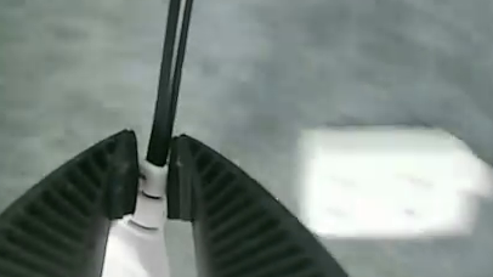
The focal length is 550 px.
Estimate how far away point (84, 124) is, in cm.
18.7
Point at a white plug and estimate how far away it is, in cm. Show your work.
Location: (377, 182)
Opposite edges: (399, 128), (399, 237)
Apparent size = 237 - 128 = 109 px
Actual size ~ 3.5 cm
Distance = focal length * actual size / apparent size = 550 * 3.5 / 109 = 17.7 cm
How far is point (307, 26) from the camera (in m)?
0.18
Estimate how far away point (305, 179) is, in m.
0.18
